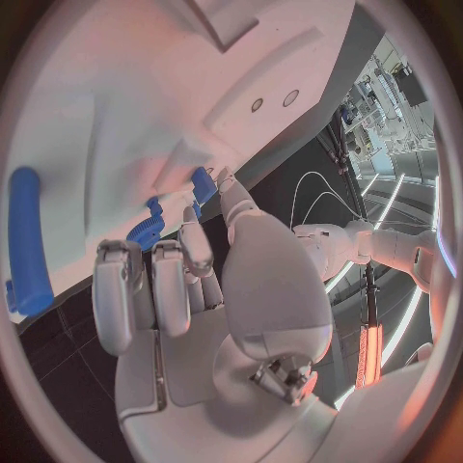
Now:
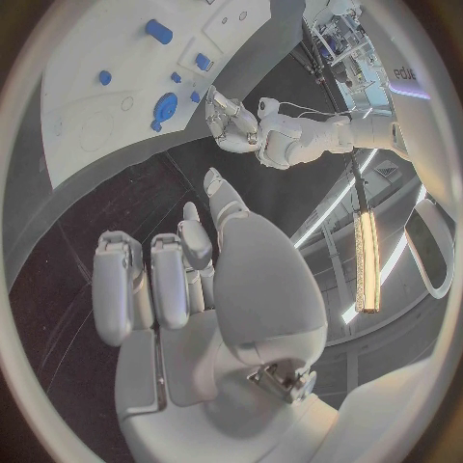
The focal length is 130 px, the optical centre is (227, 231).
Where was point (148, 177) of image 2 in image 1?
hidden
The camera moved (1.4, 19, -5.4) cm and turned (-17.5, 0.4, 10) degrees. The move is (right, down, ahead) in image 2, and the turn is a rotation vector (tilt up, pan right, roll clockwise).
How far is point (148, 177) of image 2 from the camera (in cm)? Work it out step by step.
Match in image 1: hidden, so can't triangulate
Estimated depth ≈ 78.5 cm
